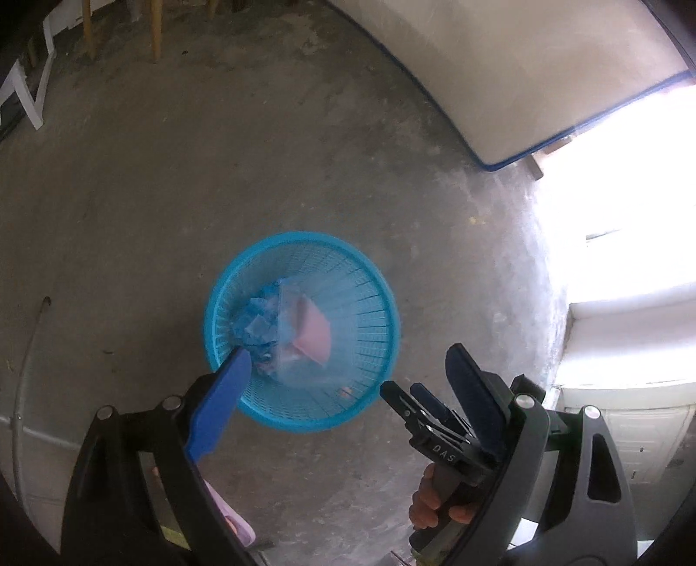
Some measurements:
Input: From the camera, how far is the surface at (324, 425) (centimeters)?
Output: 30.0 centimeters, roughly.
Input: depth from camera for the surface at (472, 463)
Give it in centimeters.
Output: The camera is 15.2 centimeters from the surface at (472, 463).
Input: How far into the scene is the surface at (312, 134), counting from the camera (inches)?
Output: Somewhere near 23.9 inches.
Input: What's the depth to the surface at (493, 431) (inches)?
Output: The camera is 2.7 inches from the surface at (493, 431).
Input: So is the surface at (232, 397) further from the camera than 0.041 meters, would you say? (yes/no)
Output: yes
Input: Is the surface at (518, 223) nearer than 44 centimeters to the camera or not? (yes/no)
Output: no
